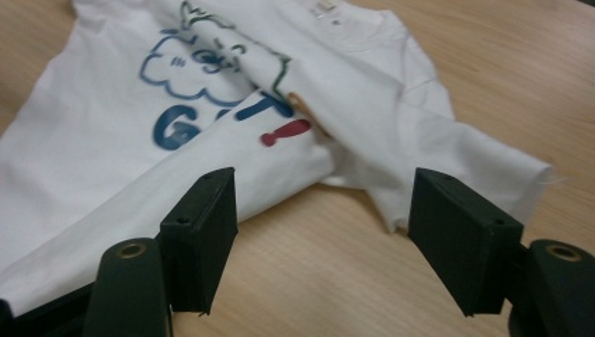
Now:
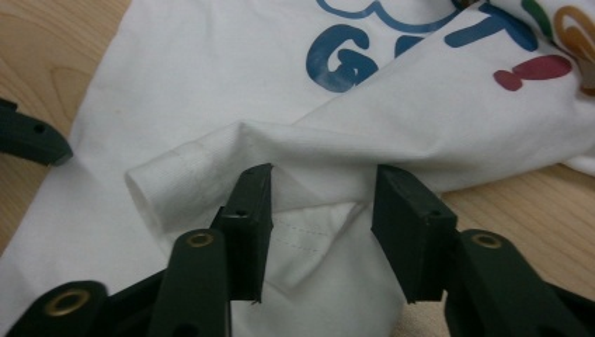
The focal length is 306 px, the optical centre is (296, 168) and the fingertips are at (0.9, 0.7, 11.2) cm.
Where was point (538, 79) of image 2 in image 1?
[287, 136]
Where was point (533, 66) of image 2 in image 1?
[286, 128]
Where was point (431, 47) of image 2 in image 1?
[226, 121]
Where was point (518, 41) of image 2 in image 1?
[281, 112]
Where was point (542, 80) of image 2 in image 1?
[290, 137]
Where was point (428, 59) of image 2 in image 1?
[222, 130]
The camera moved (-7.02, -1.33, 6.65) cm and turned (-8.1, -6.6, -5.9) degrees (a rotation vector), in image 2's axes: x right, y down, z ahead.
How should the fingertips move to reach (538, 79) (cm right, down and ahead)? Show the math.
Same point in image 1: (287, 136)
Lens distortion: small
Without the rotation = (287, 136) rotated by (8.1, 6.6, 5.9) degrees = (328, 92)
Disparity in x = 328 - 538 = -210 px
Pixels from centre = 328 - 296 = 32 px
Depth = (focal length × move right - pixels from centre × move ahead) / disparity = (306 × (-7.02) - 32 × 6.65) / (-210) = (-2148.12 - 212.8) / (-210) = -2360.92 / (-210) = 11.2 cm
Right of the camera = (x - centre x) × depth / focal length = (538 - 296) × 11.2 / 306 = 8.9 cm
Down from the camera = (y - centre y) × depth / focal length = (79 - 168) × 11.2 / 306 = -3.3 cm
Offset = (right, down, depth) - fingertips = (8.9, -3.3, 11.2) - (0.9, 0.7, 11.2) = (8.0, -4.0, 0.0) cm
Between the fingers? no
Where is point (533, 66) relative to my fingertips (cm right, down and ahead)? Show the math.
Same point in image 1: (286, 128)
Lens distortion: small
Without the rotation = (286, 128) rotated by (8.1, 6.6, 5.9) degrees = (328, 84)
Disparity in x = 328 - 533 = -205 px
Pixels from centre = 328 - 296 = 32 px
Depth = (focal length × move right - pixels from centre × move ahead) / disparity = (306 × (-7.02) - 32 × 6.65) / (-205) = (-2148.12 - 212.8) / (-205) = -2360.92 / (-205) = 11.5 cm
Right of the camera = (x - centre x) × depth / focal length = (533 - 296) × 11.5 / 306 = 8.9 cm
Down from the camera = (y - centre y) × depth / focal length = (66 - 168) × 11.5 / 306 = -3.8 cm
Offset = (right, down, depth) - fingertips = (8.9, -3.8, 11.5) - (0.9, 0.7, 11.2) = (8.0, -4.5, 0.3) cm
Between the fingers? no
